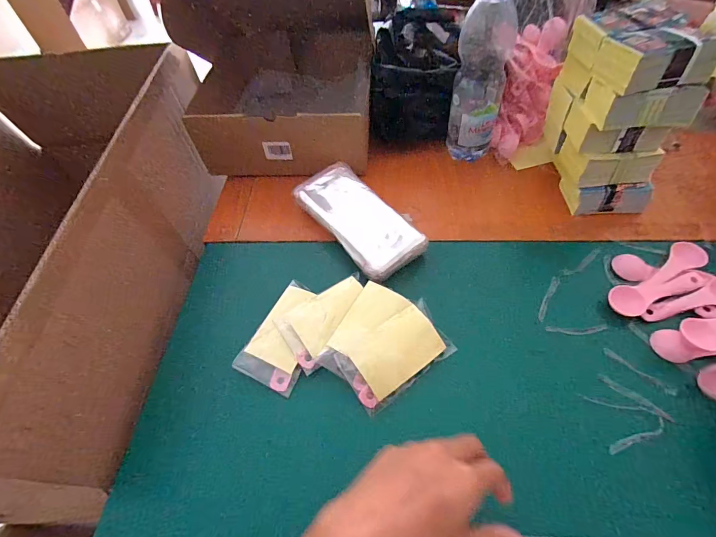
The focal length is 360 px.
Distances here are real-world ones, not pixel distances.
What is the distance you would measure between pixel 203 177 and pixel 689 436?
2.157 feet

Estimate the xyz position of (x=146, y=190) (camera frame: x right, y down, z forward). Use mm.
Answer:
(-268, -99, 455)

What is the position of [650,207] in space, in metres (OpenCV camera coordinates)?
(0.395, -0.083, 0.486)

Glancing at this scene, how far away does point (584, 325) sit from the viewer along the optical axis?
394 millimetres

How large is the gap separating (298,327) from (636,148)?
45.4 centimetres

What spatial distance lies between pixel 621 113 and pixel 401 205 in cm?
27.6

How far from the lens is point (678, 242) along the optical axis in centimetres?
43.7

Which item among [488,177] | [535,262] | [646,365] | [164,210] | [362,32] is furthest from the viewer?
[362,32]

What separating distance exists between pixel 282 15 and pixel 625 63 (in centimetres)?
53.4

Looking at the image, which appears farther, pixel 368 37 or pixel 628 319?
pixel 368 37

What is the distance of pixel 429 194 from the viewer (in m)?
0.54

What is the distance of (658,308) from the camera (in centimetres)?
39.2

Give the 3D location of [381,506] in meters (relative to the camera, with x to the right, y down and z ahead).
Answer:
(0.014, 0.145, 0.219)

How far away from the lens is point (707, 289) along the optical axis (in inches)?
15.65

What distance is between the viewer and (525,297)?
420 millimetres

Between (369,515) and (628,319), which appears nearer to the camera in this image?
(369,515)

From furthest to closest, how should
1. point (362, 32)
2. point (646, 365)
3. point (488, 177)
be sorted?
point (362, 32)
point (488, 177)
point (646, 365)

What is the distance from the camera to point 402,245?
0.43m

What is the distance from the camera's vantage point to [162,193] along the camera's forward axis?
0.48 m

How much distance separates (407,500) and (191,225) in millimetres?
478

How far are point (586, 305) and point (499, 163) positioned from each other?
0.25 metres

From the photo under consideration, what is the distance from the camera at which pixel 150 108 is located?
0.47 meters
